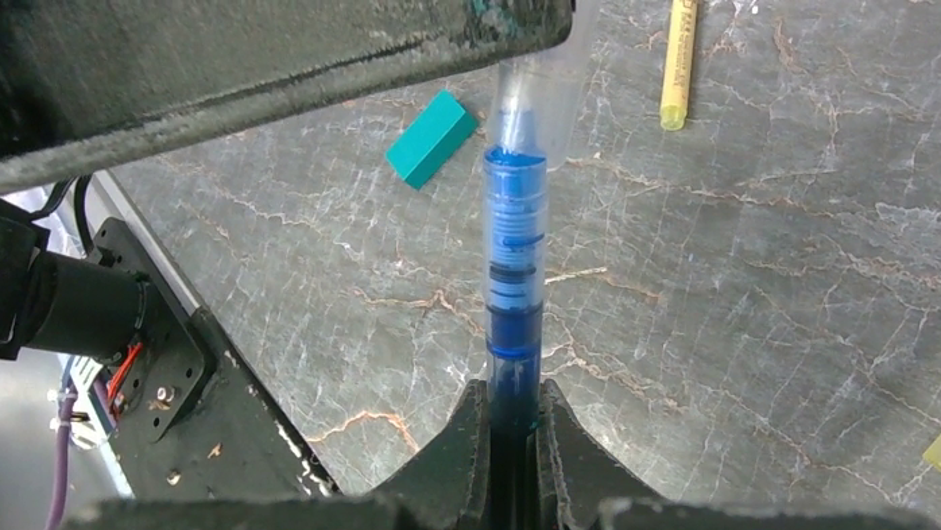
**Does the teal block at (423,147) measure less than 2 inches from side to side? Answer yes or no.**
yes

